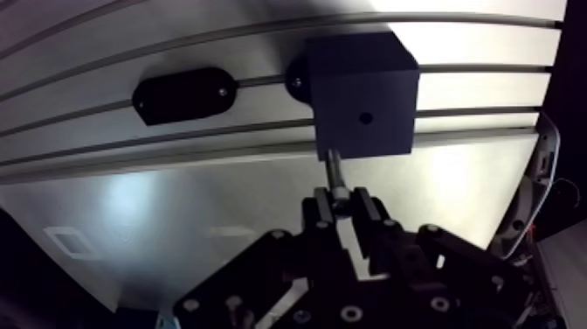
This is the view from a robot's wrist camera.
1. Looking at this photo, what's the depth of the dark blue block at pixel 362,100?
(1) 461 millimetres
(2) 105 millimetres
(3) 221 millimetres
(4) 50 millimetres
(3)
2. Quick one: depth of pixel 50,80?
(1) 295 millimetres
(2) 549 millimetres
(1)
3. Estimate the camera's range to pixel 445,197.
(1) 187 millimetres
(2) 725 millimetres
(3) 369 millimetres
(3)
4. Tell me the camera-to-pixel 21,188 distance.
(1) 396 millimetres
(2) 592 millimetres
(1)
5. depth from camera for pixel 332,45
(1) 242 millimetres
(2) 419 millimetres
(1)
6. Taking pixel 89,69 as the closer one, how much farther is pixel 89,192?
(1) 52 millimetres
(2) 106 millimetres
(2)
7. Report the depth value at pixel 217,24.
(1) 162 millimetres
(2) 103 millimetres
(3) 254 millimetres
(3)
